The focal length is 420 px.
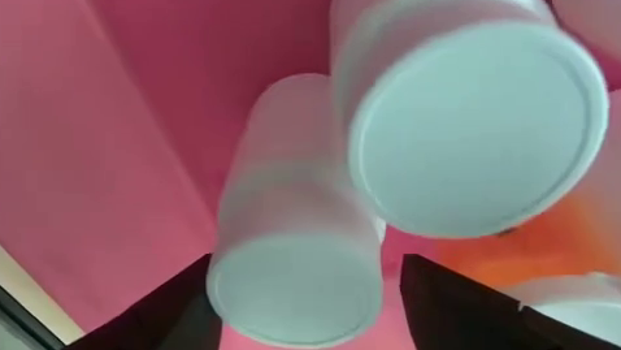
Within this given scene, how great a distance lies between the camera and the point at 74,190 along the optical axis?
0.107 meters

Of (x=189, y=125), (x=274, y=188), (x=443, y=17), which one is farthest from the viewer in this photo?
(x=189, y=125)

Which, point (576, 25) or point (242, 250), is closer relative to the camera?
point (242, 250)

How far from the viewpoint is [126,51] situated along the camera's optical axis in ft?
0.426

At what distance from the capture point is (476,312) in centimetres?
7.4

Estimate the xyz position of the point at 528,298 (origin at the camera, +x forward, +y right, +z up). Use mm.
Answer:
(90, 45, -26)

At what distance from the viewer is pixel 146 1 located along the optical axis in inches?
4.80

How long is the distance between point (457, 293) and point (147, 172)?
110 millimetres

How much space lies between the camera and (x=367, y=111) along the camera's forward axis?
6.3 cm

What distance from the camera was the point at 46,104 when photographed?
103mm

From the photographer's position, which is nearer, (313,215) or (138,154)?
(313,215)

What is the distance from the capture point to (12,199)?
0.287 feet

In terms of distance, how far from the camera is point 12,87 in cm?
9.3

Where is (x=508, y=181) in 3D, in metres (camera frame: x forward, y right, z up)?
(0.068, 0.031, -0.001)

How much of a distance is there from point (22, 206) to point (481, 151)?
0.095m

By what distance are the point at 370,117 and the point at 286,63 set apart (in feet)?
0.245

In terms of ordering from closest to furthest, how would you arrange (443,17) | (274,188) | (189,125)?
1. (443,17)
2. (274,188)
3. (189,125)

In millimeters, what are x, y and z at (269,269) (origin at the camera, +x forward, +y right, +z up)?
(79, -8, -18)

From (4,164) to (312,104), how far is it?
0.244 feet

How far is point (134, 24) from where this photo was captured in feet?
0.411

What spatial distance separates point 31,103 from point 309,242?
0.077 metres

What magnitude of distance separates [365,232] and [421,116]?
28 millimetres

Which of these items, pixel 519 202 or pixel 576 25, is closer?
pixel 519 202
